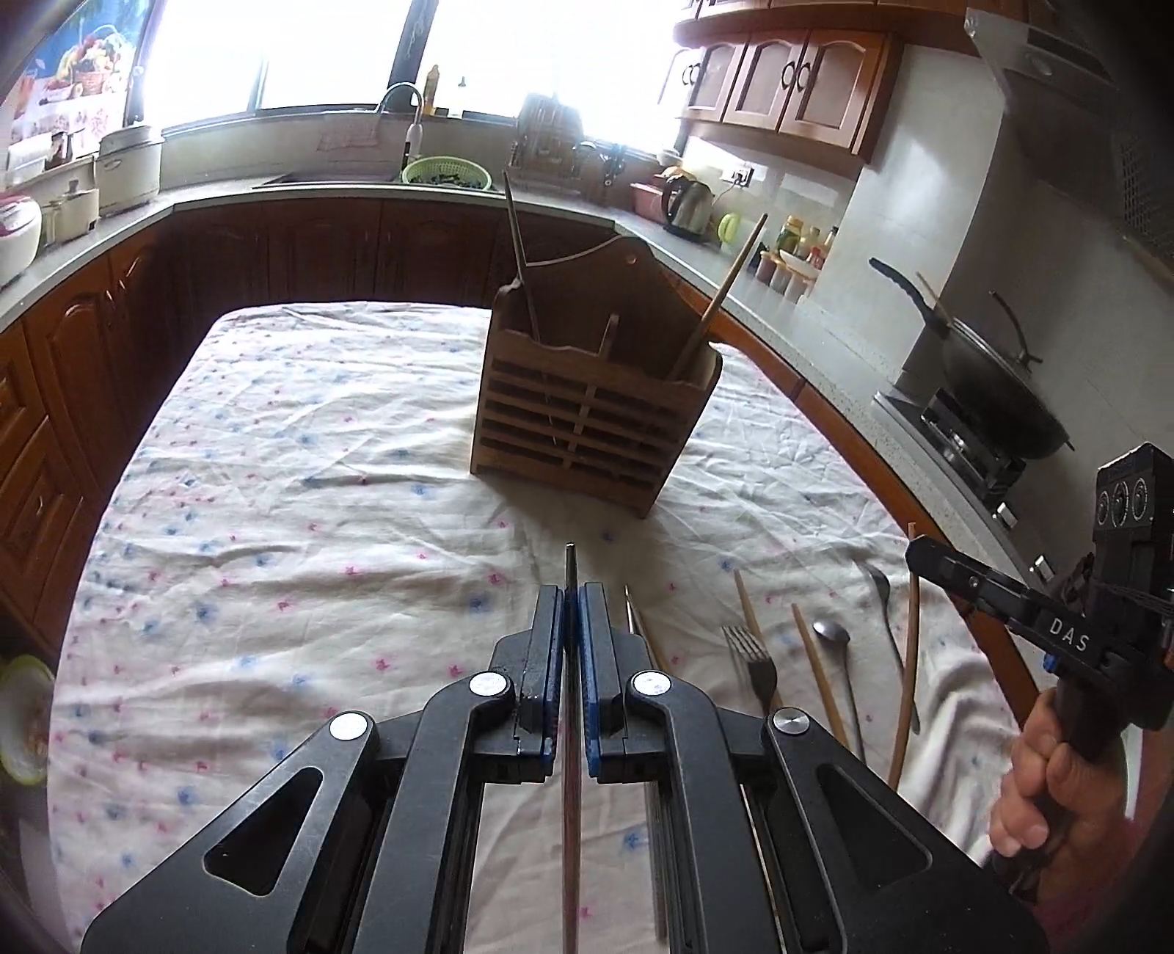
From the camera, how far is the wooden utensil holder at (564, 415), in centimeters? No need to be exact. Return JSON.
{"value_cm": 30}
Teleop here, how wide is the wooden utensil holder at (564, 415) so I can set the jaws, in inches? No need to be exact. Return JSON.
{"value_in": 6}
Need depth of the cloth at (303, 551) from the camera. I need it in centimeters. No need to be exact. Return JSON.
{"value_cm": 24}
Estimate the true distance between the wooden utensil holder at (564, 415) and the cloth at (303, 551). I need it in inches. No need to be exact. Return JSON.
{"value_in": 7}
